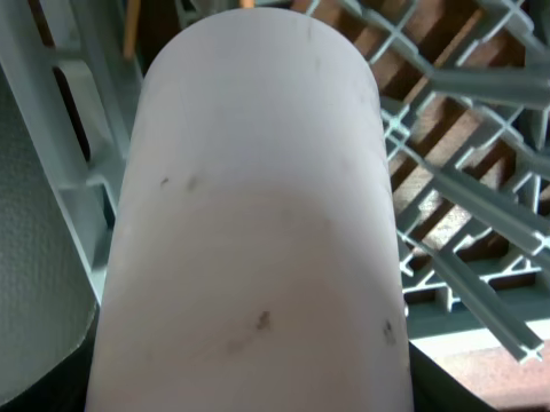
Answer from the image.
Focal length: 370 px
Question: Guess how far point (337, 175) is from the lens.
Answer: about 6.9 centimeters

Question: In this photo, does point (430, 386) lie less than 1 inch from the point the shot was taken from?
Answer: no

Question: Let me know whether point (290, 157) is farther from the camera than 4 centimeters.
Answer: yes

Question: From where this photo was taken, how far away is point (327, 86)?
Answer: about 7.7 centimeters

